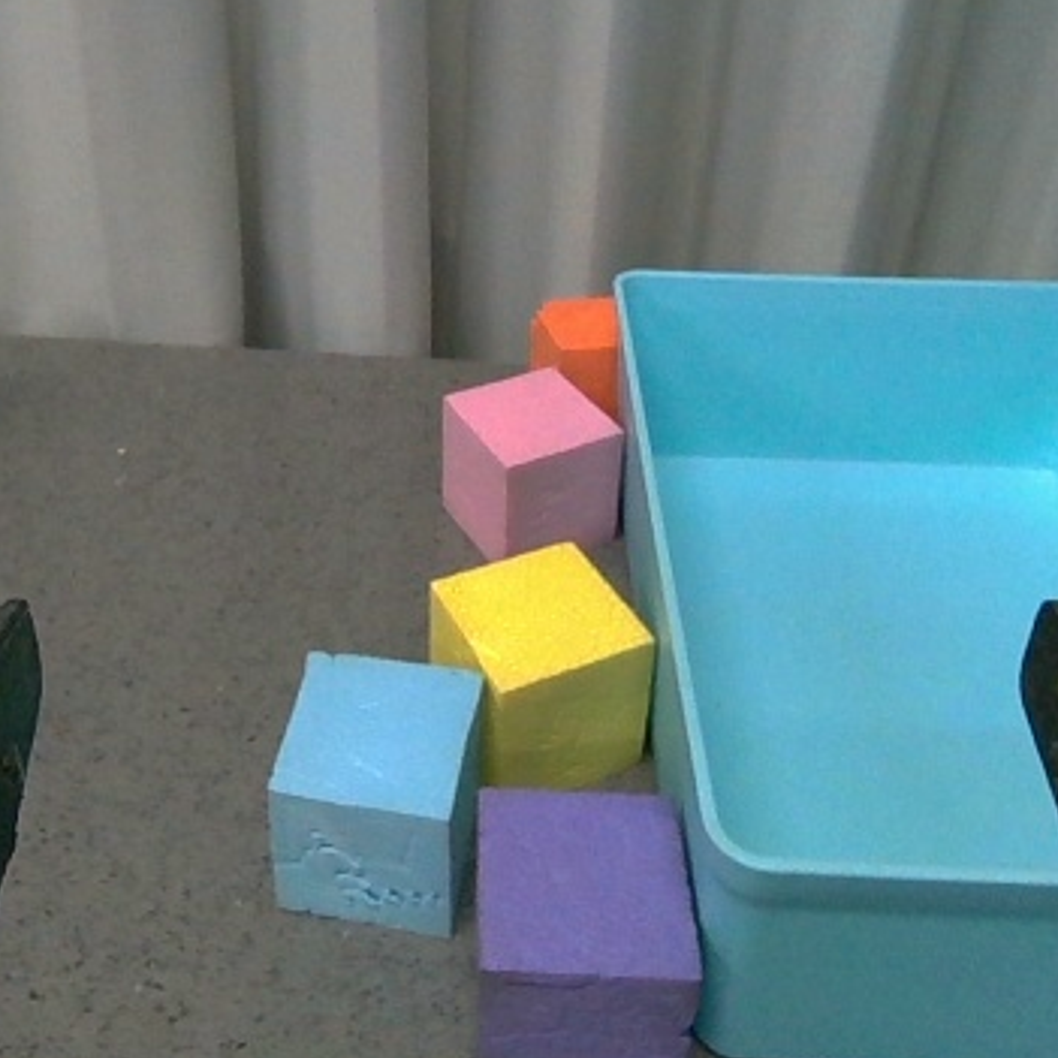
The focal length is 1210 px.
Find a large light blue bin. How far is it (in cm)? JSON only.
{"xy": [878, 468], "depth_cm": 59.9}
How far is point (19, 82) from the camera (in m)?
0.649
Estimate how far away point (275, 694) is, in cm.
47.3
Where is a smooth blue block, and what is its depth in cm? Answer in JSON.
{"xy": [378, 773], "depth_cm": 37.0}
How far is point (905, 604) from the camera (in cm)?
51.2
